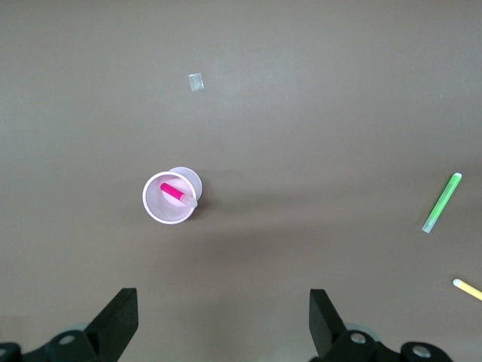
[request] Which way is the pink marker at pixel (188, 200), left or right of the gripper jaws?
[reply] That's left.
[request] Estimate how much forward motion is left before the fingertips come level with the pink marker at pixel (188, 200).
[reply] 32.1 cm ahead.
